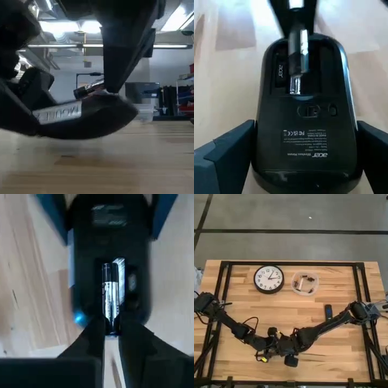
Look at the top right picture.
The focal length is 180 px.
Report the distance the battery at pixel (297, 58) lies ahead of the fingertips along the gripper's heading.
Approx. 1.1cm.
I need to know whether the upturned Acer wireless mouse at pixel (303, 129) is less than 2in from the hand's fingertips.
yes
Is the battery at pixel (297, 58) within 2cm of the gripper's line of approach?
no
